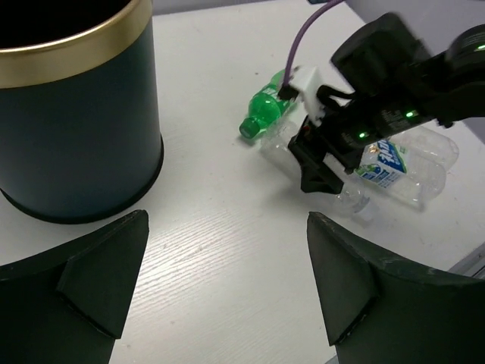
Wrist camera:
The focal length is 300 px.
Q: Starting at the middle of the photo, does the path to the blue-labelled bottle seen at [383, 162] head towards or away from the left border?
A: Away from
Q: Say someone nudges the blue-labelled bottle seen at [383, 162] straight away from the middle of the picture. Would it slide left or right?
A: Right
